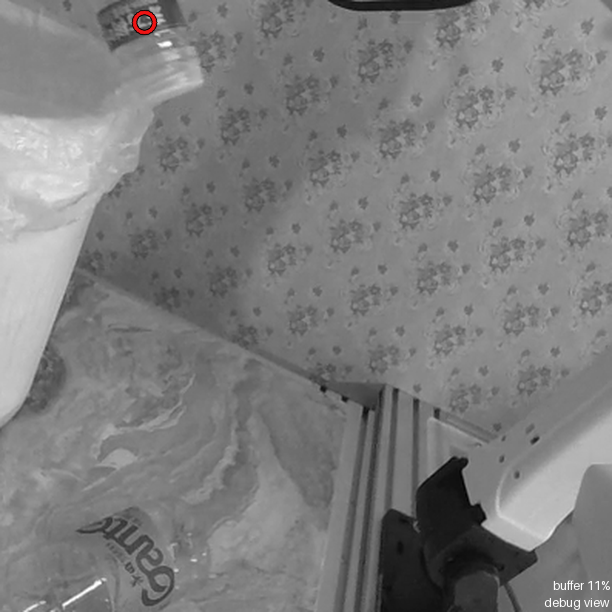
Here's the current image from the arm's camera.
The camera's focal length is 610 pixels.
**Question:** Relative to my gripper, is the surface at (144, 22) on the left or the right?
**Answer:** left

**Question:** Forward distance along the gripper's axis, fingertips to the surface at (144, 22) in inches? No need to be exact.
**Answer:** 9

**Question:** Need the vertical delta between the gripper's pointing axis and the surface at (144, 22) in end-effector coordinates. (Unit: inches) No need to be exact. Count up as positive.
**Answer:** 2

